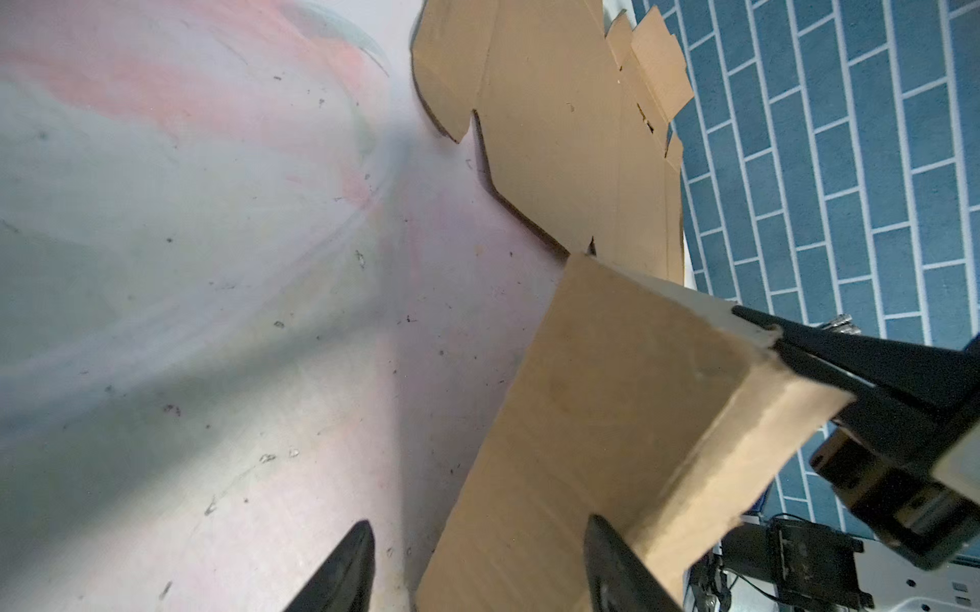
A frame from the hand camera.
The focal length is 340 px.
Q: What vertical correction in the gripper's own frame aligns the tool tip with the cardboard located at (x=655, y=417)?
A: up: 3.1 cm
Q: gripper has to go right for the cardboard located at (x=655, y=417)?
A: yes
